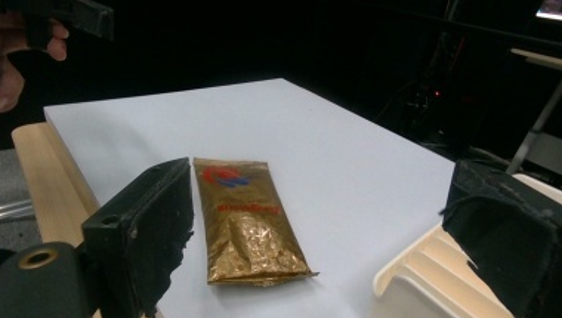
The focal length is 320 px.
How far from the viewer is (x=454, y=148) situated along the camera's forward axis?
75.08 inches

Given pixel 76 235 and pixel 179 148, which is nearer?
pixel 76 235

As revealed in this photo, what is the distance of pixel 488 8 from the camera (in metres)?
1.728

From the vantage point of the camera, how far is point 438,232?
0.300 m

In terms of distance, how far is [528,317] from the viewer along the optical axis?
0.219ft

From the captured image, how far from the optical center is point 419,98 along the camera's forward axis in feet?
6.272

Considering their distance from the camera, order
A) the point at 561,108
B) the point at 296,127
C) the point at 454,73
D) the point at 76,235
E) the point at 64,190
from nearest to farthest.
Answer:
1. the point at 76,235
2. the point at 64,190
3. the point at 296,127
4. the point at 561,108
5. the point at 454,73

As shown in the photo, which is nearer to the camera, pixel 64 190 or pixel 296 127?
pixel 64 190

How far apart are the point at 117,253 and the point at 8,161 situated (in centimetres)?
190.4

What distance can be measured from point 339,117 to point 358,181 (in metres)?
0.223

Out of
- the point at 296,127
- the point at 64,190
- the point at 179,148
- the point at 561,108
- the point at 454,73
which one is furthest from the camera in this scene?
the point at 454,73

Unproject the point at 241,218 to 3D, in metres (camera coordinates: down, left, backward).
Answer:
(0.058, 0.038, -0.313)

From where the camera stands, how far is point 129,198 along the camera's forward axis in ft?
0.238

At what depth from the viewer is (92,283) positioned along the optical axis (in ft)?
0.207

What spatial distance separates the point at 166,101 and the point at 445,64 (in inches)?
75.35

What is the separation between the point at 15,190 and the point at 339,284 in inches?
61.97

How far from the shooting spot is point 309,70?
1.602 meters

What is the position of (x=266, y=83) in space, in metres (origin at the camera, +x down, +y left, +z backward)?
(-0.178, 0.033, -0.761)

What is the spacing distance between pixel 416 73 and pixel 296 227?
1481mm

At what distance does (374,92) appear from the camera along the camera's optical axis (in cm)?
171.5

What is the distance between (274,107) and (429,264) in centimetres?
45.3

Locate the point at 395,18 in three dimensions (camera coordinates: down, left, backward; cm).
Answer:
(-56.1, -45.8, -127.7)

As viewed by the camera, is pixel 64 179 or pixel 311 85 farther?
pixel 311 85
